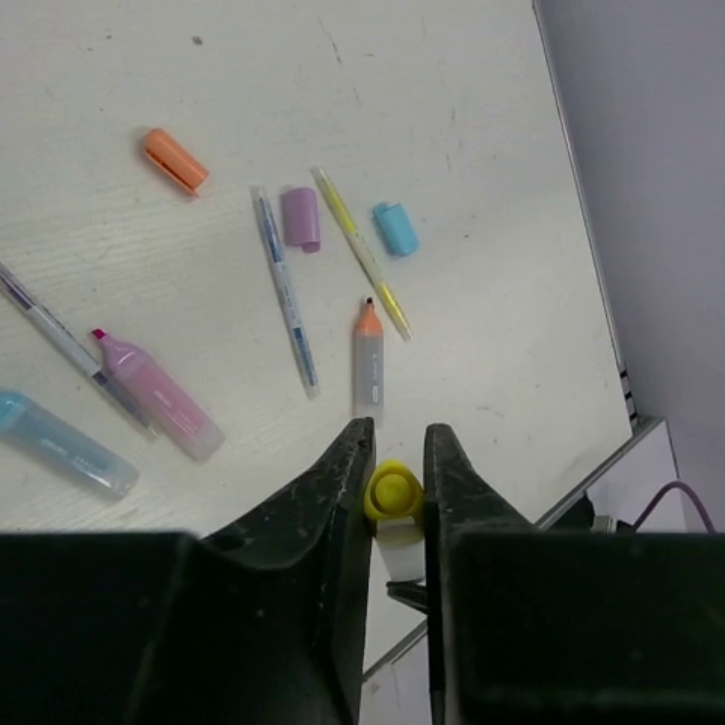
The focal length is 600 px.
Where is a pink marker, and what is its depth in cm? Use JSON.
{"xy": [130, 366], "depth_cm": 35.2}
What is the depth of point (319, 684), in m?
0.074
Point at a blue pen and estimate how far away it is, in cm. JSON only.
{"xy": [265, 218], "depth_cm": 41.5}
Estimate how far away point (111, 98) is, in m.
0.355
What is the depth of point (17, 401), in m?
0.316
